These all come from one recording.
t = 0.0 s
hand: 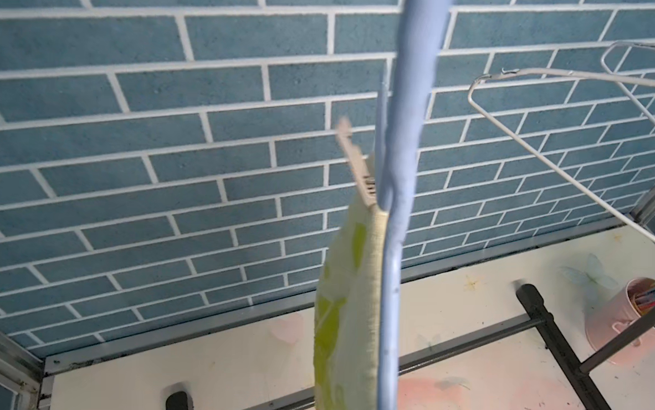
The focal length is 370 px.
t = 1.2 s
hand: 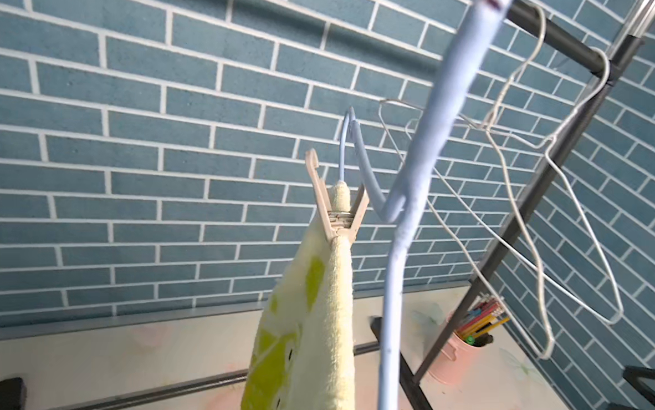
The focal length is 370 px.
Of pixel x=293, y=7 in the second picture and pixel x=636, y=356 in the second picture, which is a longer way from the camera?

pixel x=636, y=356 in the second picture

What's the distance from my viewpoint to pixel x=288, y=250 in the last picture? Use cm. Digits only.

73.2

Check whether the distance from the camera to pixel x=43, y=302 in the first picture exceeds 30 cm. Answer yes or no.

Yes.

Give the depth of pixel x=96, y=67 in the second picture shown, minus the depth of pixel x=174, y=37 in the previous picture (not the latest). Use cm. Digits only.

14.7

